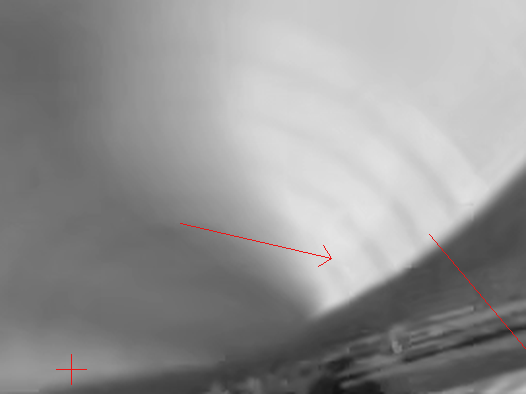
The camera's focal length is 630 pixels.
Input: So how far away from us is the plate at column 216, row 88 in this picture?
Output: 4.0 in
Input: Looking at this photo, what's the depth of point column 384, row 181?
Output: 4.1 in
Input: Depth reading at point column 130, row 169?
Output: 4.2 in
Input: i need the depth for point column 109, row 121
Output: 4.1 in
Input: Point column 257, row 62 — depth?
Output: 3.9 in
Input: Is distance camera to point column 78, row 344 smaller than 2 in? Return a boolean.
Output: false
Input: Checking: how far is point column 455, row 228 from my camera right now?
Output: 4.2 in
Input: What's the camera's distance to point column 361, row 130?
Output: 4.0 in
